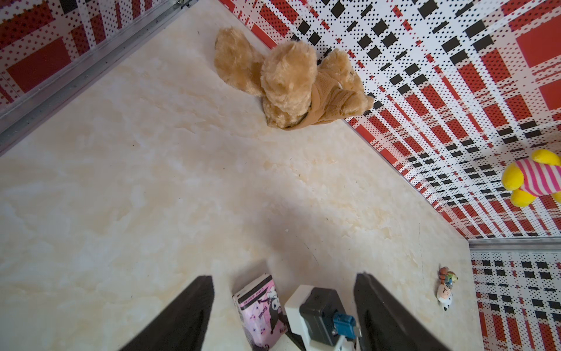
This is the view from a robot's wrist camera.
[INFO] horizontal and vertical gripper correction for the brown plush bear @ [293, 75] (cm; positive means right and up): (1.2, 8.1)
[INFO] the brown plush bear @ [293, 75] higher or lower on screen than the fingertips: higher
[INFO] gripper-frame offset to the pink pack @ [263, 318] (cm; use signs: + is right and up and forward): (-2.4, -18.2, 8.4)
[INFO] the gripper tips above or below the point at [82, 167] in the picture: below
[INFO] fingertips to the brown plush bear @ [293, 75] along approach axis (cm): 17.6
